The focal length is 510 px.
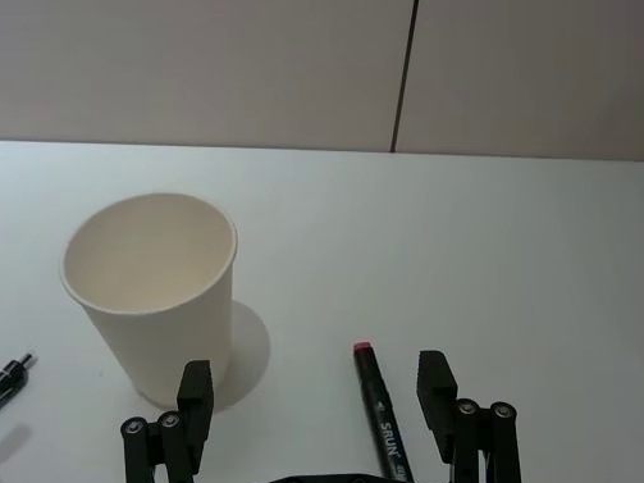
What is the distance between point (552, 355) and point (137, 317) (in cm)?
28.3

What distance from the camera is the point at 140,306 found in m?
0.315

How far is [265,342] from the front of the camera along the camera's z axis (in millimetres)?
359

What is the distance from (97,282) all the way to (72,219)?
0.190 metres

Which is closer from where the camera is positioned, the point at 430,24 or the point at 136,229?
the point at 136,229

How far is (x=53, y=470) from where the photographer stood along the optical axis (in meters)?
0.297

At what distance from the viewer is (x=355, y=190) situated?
0.474m

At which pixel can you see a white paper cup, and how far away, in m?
(151, 287), 0.315 m

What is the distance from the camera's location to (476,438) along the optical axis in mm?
145

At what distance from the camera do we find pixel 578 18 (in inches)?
16.53

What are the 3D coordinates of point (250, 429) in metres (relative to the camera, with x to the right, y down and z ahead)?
(-0.045, 0.118, 0.317)

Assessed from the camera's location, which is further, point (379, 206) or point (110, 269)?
point (379, 206)

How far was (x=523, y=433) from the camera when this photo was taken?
32.1 centimetres

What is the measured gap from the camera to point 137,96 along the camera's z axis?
0.473 m

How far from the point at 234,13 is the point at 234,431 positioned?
0.329 meters

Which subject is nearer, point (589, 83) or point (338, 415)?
point (338, 415)

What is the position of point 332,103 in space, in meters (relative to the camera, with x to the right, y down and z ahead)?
(0.010, -0.132, 0.478)

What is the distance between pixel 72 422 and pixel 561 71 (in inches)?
18.91
